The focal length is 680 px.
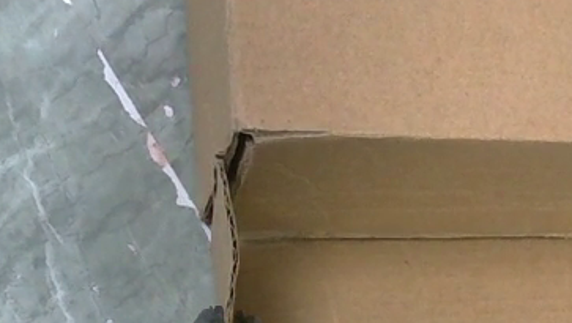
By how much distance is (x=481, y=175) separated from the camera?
14.8 centimetres

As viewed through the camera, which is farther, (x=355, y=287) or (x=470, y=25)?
(x=355, y=287)

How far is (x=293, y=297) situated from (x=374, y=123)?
58mm

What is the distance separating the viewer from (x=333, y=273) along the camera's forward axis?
0.172m

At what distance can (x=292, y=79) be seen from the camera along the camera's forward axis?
0.427ft

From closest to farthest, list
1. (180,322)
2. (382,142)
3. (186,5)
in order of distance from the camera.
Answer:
(382,142), (180,322), (186,5)

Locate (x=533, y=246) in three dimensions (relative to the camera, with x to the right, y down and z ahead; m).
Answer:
(0.066, 0.023, 0.182)

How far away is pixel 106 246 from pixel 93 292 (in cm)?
1.2

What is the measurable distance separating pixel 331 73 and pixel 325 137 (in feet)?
0.042

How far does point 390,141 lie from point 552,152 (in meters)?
0.035

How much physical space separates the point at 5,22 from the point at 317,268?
0.107 m

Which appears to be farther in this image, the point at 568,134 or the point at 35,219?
the point at 35,219

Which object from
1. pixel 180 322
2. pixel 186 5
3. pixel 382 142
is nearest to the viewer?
pixel 382 142

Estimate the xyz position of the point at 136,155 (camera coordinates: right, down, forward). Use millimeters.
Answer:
(-40, -1, 181)

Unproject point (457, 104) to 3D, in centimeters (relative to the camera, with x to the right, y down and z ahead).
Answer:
(3.3, -1.1, 13.5)

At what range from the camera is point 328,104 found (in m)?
0.130

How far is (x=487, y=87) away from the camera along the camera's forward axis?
137 mm

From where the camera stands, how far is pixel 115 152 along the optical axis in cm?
18.1

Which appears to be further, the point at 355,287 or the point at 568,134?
the point at 355,287

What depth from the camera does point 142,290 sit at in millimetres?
169

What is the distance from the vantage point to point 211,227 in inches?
6.72

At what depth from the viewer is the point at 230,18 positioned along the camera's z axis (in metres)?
0.132

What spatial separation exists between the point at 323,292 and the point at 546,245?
62mm
